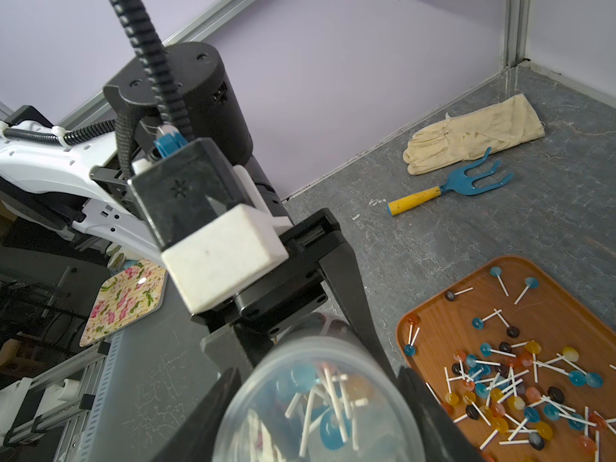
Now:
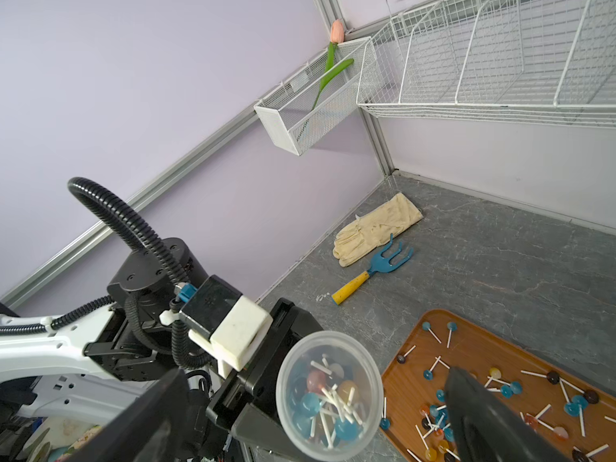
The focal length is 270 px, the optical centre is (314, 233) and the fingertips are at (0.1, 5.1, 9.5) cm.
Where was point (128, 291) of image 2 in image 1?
[127, 101]
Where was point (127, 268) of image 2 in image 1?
[132, 70]
